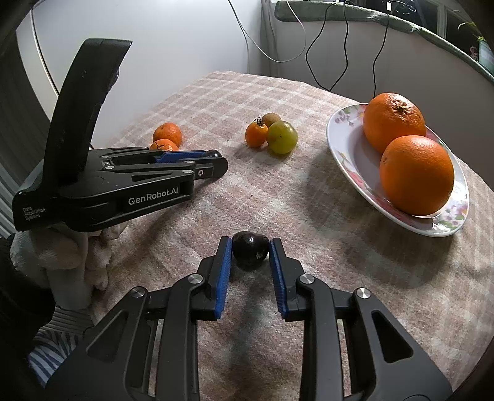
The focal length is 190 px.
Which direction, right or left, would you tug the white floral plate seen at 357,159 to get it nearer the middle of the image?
left
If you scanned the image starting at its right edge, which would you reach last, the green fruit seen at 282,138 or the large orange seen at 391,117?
the green fruit
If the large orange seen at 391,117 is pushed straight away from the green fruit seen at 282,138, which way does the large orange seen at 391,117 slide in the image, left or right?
right
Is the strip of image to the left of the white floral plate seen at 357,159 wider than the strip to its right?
yes
